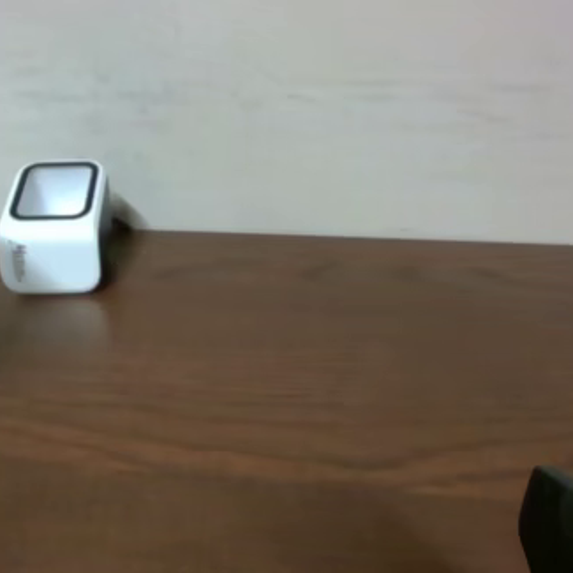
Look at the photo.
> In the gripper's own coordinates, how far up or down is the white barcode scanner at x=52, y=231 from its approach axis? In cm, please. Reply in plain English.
In the tool frame, the vertical correction needed to align with the white barcode scanner at x=52, y=231 is 6.4 cm down.
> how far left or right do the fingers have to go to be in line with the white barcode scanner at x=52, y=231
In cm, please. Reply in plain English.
The arm's lateral step to align the jaws with the white barcode scanner at x=52, y=231 is 14.8 cm to the left.
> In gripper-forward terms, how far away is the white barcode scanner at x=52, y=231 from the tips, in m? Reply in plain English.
The axial distance from the jaws to the white barcode scanner at x=52, y=231 is 0.389 m.
